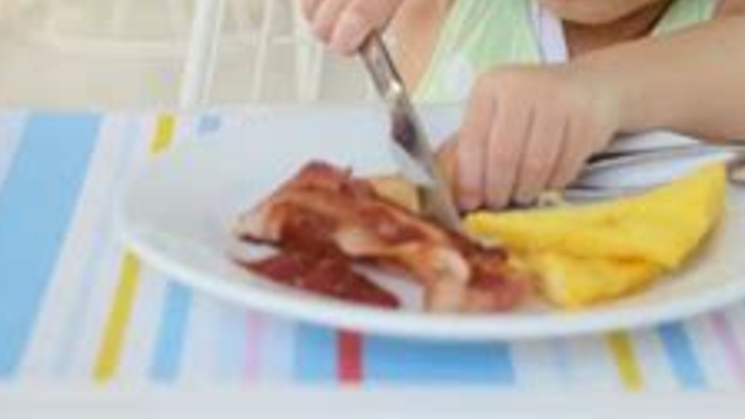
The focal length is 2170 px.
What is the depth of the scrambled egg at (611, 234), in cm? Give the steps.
Opposite edges: (466, 231), (728, 177)
Physical size ≈ 10.1 cm
Size in the image = √((728 − 466)² + (231 − 177)²) = 268 px
Distance = focal length × physical size ÷ size in the image = 2170 × 10.1 ÷ 268 = 81.8 cm
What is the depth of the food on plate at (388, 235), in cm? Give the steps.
Opposite edges: (254, 207), (530, 299)
Physical size ≈ 10.9 cm
Size in the image = √((530 − 254)² + (299 − 207)²) = 291 px
Distance = focal length × physical size ÷ size in the image = 2170 × 10.9 ÷ 291 = 81.3 cm
